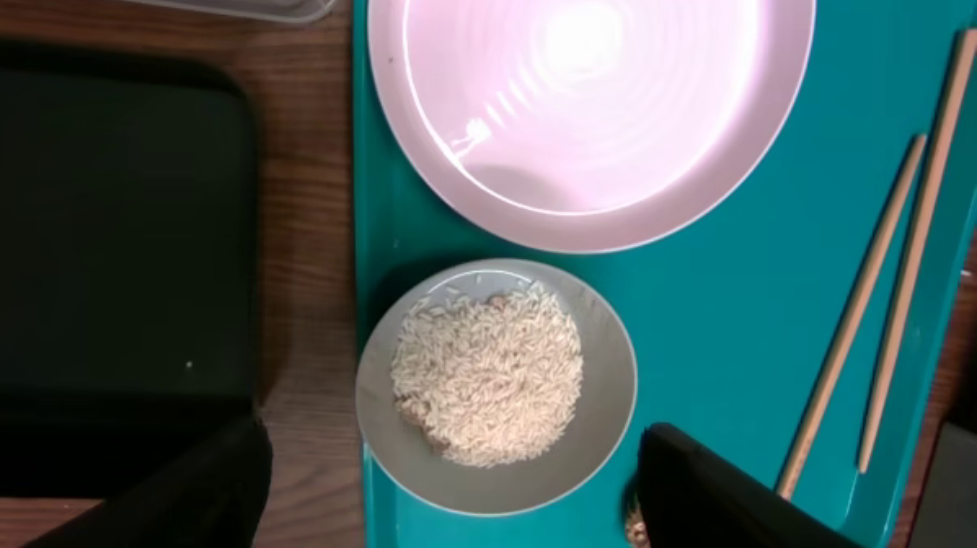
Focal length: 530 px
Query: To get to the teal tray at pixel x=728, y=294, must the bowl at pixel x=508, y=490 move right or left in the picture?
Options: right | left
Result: right
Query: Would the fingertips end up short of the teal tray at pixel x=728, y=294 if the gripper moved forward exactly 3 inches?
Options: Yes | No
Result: Yes
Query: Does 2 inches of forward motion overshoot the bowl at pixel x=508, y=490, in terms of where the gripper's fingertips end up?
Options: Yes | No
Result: No
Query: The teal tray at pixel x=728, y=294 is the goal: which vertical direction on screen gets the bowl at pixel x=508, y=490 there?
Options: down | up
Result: up
